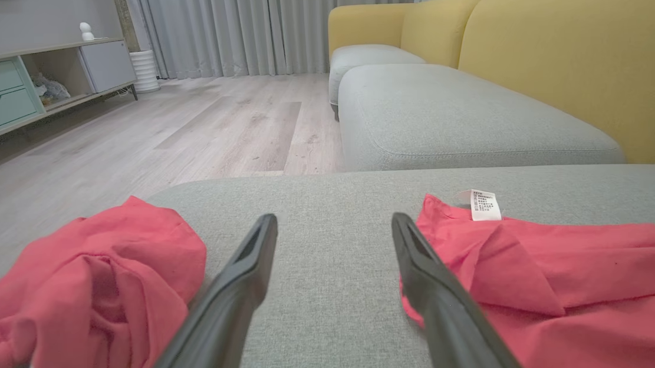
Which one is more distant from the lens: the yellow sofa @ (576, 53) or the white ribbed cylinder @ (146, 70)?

white ribbed cylinder

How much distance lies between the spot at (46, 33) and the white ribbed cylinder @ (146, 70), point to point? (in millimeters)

778

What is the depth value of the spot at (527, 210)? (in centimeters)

29.4

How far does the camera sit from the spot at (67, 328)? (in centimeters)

11.1

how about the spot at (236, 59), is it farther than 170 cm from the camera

Yes.

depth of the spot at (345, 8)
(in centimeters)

269.9

